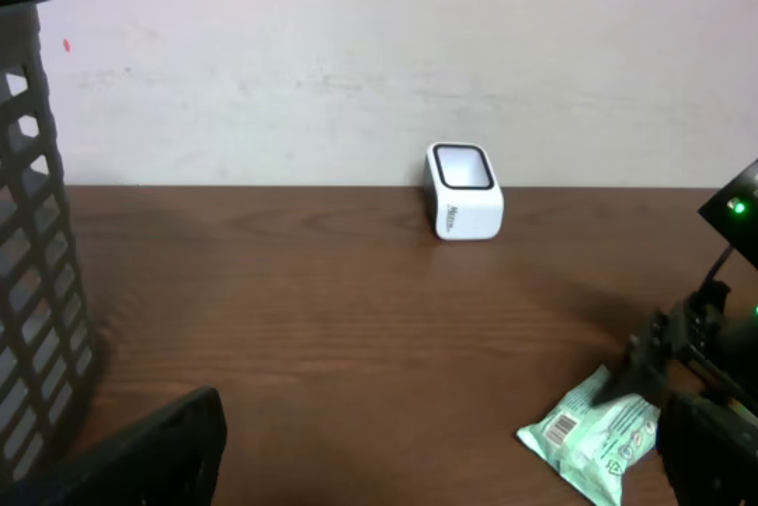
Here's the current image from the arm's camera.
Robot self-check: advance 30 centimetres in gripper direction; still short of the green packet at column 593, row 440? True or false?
false
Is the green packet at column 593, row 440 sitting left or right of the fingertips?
right
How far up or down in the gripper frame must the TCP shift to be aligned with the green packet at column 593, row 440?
down 21.1 centimetres
